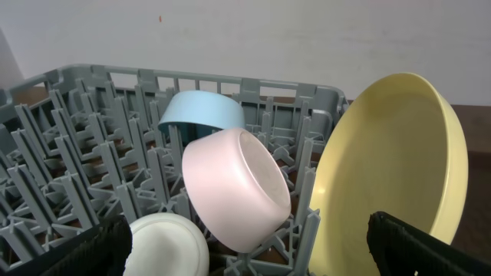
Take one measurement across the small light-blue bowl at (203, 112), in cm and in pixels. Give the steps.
Physical span ≈ 9.1 cm
Opposite edges: (159, 124), (237, 103)
Span in the image = sqrt((237 - 159)^2 + (124 - 103)^2) = 81 px
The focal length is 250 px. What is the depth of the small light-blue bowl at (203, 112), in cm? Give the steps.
Distance from the camera = focal length * physical span / span in the image = 250 * 9.1 / 81 = 28.1 cm
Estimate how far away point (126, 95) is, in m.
0.418
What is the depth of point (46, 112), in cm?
38.2
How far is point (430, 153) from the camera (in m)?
0.167
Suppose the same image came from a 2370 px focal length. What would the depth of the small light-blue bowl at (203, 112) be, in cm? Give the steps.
Distance from the camera = focal length * physical span / span in the image = 2370 * 9.1 / 81 = 266.3 cm
